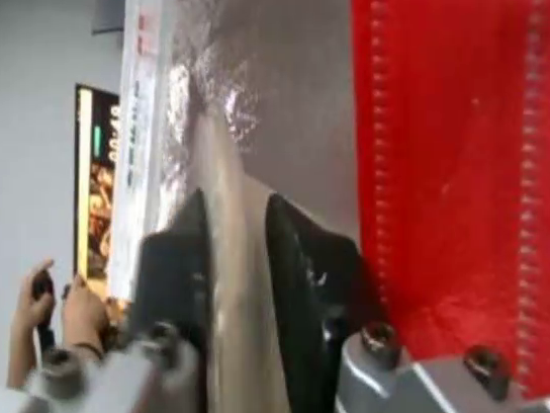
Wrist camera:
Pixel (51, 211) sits 3.50 m from the camera.
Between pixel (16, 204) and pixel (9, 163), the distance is 0.37 m.
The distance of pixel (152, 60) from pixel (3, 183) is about 3.83 m.
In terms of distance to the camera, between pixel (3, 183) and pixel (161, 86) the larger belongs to pixel (3, 183).
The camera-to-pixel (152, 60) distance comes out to 0.29 m.
